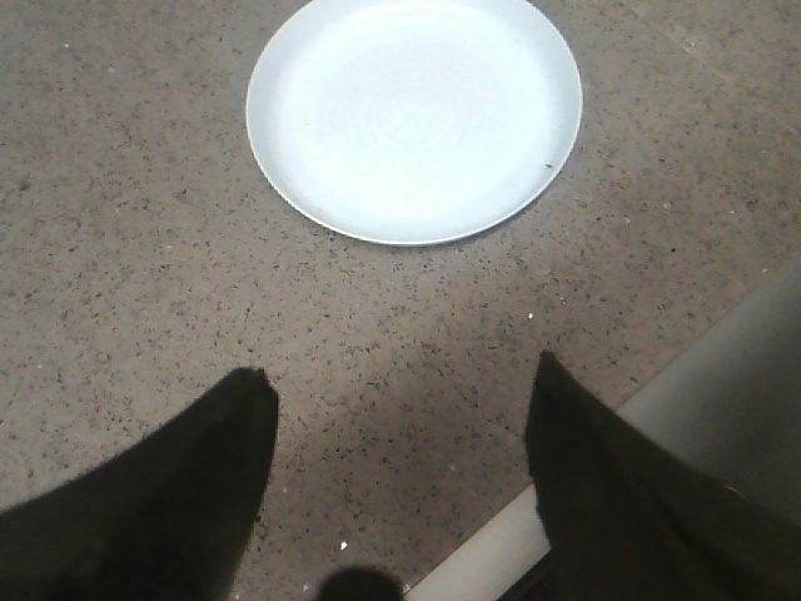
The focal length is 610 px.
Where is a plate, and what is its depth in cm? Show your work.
Location: (409, 122)
Edges: (247, 122), (578, 122)
Apparent span = 578 - 247 = 331 px
True span: about 18.0 cm
Distance = focal length * true span / apparent span = 610 * 18.0 / 331 = 33.2 cm
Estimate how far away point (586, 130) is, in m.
0.344
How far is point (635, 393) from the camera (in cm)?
28.6
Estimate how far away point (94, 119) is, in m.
0.371
